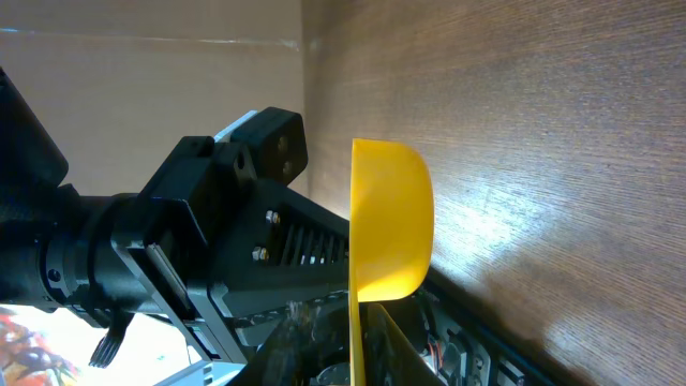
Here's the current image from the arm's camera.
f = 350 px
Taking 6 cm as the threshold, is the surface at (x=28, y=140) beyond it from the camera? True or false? true
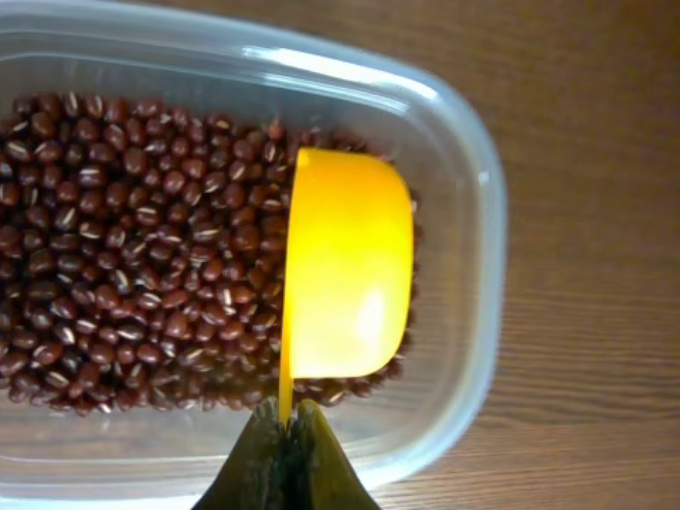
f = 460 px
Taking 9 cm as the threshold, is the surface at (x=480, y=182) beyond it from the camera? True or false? true
